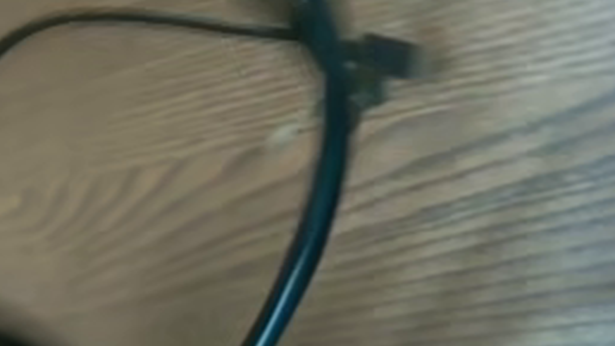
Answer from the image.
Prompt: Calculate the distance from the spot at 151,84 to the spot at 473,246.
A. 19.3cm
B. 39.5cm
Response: A.

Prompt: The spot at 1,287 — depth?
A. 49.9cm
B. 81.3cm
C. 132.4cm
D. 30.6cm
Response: A.

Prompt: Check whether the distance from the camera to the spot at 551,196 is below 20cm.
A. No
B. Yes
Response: A.

